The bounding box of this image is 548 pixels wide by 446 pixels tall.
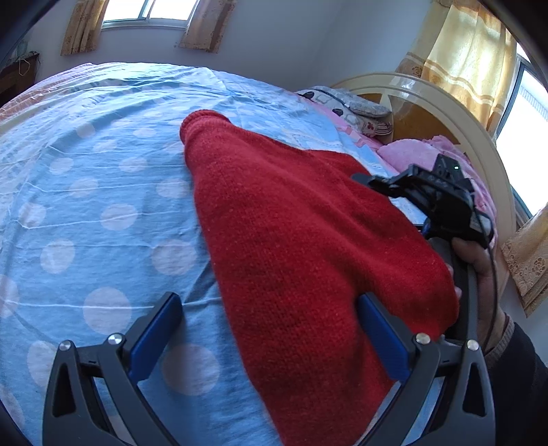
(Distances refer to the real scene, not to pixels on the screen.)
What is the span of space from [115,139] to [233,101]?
301 mm

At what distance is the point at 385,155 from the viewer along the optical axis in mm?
599

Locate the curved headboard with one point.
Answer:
(480, 144)

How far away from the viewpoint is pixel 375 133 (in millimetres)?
883

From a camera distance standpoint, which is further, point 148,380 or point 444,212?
point 444,212

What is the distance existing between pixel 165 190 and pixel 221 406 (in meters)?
0.154

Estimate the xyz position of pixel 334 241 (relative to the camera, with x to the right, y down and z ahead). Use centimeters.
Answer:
(3.7, 0.3, 11.2)

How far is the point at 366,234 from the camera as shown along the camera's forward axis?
14.6cm

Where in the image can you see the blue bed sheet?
(86, 206)

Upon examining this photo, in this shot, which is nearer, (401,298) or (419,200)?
(401,298)

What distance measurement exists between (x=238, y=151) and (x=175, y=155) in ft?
0.272

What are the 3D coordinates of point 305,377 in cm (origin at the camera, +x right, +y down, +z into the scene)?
(1.6, 6.0, 7.3)

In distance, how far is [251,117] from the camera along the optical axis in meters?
0.346

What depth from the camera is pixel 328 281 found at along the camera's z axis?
0.097m

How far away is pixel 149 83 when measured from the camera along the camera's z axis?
0.347m

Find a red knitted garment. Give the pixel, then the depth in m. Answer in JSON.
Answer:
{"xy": [290, 240], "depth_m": 0.102}

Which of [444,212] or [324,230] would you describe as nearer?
[324,230]

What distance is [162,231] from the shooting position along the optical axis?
0.128m

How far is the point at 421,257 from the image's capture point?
0.137 metres

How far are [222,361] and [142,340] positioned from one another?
0.045m
